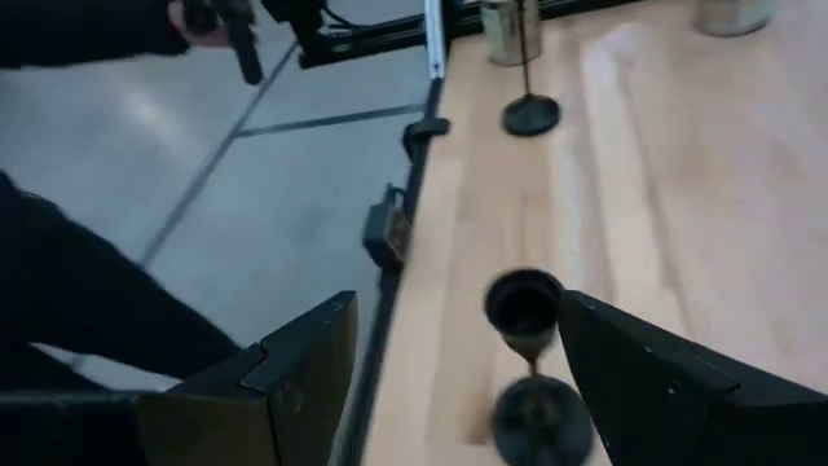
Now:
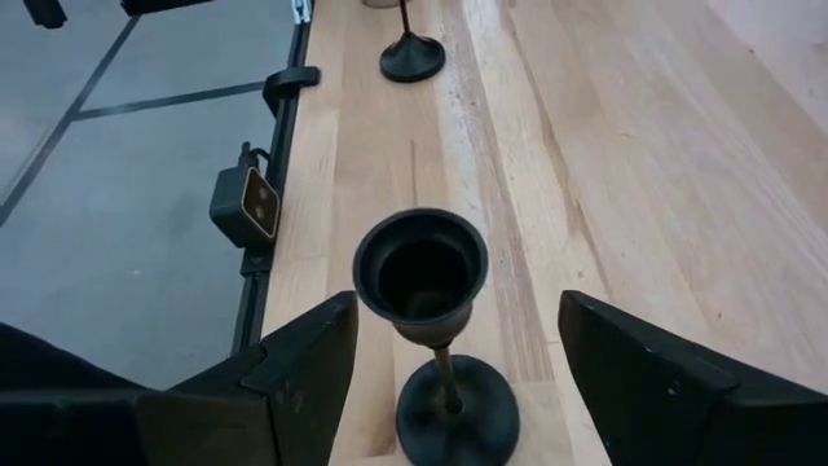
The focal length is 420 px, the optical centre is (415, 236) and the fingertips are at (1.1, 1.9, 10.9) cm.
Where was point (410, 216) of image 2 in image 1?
[521, 271]
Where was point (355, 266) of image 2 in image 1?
[483, 299]
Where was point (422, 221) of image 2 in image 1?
[528, 275]
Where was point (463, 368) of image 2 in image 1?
[551, 386]
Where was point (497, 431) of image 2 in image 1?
[572, 441]
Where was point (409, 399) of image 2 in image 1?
[504, 405]
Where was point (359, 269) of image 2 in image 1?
[486, 302]
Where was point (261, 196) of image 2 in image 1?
[399, 228]
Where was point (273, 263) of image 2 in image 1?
[400, 283]
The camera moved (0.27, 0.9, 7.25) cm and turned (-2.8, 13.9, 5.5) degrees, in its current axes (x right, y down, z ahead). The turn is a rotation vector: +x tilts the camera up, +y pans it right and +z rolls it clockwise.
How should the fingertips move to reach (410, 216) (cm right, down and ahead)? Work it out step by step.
In image 1: (521, 271)
Lens distortion: small
Without the rotation = (521, 271) rotated by (2.8, -13.9, -5.5) degrees = (419, 244)
Disparity in y = 244 − 216 = 28 px
Pixels from centre = 244 − 236 = 8 px
Depth = (focal length × move down − pixels from centre × move ahead) ÷ disparity = (420 × 0.9 − 8 × 7.25) ÷ 28 = (378 − 58) ÷ 28 = 320 ÷ 28 = 11.4 cm
Right of the camera = (x − centre x) × depth ÷ focal length = (410 − 415) × 11.4 ÷ 420 = -0.1 cm
Down from the camera = (y − centre y) × depth ÷ focal length = (216 − 236) × 11.4 ÷ 420 = -0.5 cm
Offset = (right, down, depth) − fingertips = (-0.1, -0.5, 11.4) − (1.1, 1.9, 10.9) = (-1.2, -2.4, 0.5) cm
If I closed now, would that point be between the fingertips? no
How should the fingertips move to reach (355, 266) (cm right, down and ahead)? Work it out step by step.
In image 1: (483, 299)
Lens distortion: small
Without the rotation = (483, 299) rotated by (2.8, -13.9, -5.5) degrees = (385, 276)
Disparity in x = 385 − 355 = 30 px
Pixels from centre = 385 − 415 = -30 px
Depth = (focal length × move right − pixels from centre × move ahead) ÷ disparity = (420 × 0.27 − (-30) × 7.25) ÷ 30 = (113.4 − (-217.5)) ÷ 30 = 330.9 ÷ 30 = 11.0 cm
Right of the camera = (x − centre x) × depth ÷ focal length = (355 − 415) × 11.0 ÷ 420 = -1.6 cm
Down from the camera = (y − centre y) × depth ÷ focal length = (266 − 236) × 11.0 ÷ 420 = 0.8 cm
Offset = (right, down, depth) − fingertips = (-1.6, 0.8, 11.0) − (1.1, 1.9, 10.9) = (-2.7, -1.1, 0.1) cm
If I closed now, would that point be between the fingertips? maybe
